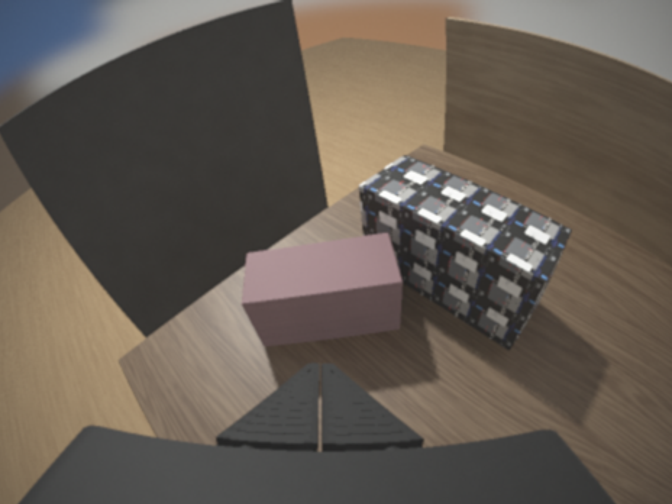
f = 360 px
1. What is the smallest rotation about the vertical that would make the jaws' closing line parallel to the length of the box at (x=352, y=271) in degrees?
4
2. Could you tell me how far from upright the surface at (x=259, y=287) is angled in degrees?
90
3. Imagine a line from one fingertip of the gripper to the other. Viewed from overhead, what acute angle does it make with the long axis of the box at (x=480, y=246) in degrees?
46
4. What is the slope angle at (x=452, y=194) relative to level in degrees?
0
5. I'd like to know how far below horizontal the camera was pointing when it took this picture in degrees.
45
